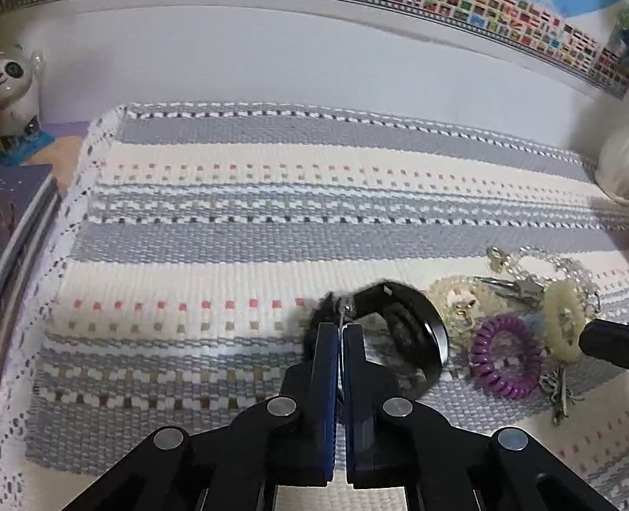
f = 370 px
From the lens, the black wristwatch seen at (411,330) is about 16cm away.
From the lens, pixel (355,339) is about 11cm away.
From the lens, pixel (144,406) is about 15cm away.
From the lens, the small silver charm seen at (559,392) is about 18cm away.
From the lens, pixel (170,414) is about 15cm away.
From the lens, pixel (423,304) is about 17cm away.
